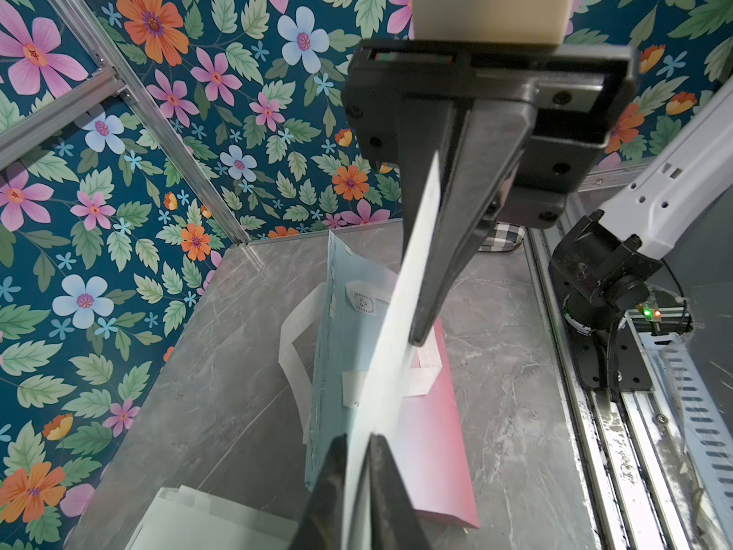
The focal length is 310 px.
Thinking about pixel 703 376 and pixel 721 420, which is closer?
pixel 721 420

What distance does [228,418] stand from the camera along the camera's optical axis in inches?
20.21

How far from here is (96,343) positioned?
0.552 m

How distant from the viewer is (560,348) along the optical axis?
1.426ft

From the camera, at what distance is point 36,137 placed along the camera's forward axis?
0.469 m

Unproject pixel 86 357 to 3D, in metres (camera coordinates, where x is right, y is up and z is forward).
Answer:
(-0.494, -0.137, 0.534)

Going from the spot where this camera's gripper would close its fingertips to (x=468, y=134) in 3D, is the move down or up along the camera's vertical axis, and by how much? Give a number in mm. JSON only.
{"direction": "up", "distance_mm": 97}

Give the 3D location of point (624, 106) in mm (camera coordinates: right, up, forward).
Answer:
(86, 52, 104)

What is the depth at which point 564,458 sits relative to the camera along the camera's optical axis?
35.8cm

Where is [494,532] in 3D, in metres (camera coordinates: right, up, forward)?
(0.139, -0.263, 0.334)

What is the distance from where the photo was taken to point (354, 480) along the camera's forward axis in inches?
3.14

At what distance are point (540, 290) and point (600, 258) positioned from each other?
0.170 metres

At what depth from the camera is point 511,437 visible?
0.385m

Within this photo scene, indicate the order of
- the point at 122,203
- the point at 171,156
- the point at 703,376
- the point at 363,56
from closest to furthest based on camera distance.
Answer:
the point at 363,56
the point at 703,376
the point at 122,203
the point at 171,156

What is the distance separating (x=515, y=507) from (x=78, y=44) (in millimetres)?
974

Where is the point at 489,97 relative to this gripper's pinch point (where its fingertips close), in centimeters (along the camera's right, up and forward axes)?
(4.4, 10.9, 1.3)

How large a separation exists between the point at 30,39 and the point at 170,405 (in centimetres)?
62.2

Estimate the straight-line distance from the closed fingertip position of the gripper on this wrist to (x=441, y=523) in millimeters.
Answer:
346

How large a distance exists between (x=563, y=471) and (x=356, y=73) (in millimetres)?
430

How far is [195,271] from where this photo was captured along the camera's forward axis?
2.497 feet

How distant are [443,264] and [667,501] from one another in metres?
0.410

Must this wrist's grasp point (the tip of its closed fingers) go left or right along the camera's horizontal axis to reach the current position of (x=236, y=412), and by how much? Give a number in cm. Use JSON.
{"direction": "left", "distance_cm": 21.8}

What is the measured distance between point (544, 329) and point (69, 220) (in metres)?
0.799

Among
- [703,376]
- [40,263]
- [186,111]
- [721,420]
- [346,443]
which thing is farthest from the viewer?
[186,111]

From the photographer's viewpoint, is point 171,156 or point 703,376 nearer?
point 703,376

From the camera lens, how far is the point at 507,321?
1.588 feet

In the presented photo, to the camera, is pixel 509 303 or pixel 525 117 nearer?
pixel 525 117
